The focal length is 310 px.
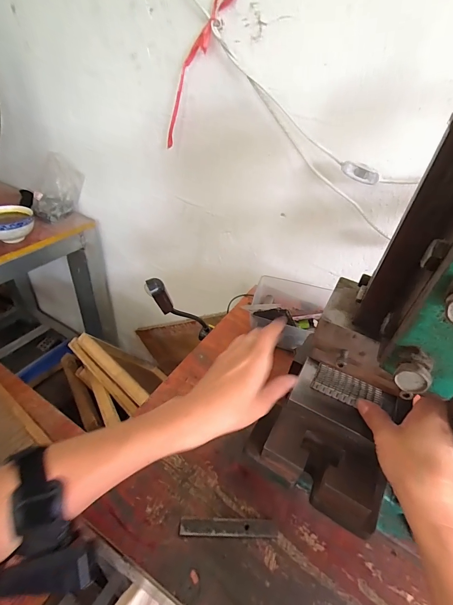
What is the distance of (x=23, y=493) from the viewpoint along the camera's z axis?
0.755ft

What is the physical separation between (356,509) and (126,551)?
22.8cm

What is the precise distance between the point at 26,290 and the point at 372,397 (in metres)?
1.391

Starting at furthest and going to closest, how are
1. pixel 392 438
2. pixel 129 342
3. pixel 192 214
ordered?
pixel 129 342, pixel 192 214, pixel 392 438

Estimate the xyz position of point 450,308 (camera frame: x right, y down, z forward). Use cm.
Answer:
(10.3, 0.3, 14.1)

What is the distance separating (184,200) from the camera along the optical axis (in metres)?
0.689

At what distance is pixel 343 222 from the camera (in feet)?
1.700

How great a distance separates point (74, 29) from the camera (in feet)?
2.118

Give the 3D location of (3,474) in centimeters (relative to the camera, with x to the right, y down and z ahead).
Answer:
(-17.7, 13.6, 24.3)

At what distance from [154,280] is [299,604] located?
344 mm

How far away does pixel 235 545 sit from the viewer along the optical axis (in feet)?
1.031

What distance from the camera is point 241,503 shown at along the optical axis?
34.7 centimetres

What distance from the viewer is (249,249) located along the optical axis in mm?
674

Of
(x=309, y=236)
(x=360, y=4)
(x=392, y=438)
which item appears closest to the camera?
(x=392, y=438)

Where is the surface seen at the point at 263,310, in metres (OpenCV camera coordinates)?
(0.059, 0.013, 0.484)

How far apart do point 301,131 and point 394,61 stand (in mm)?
138

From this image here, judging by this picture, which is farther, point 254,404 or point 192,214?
point 192,214

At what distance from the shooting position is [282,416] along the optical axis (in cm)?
31.9

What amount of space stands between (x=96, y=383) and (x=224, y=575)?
53.5cm

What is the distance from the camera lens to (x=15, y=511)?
0.735ft

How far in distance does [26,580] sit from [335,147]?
59.5 centimetres

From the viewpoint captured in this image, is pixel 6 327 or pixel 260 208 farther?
pixel 6 327
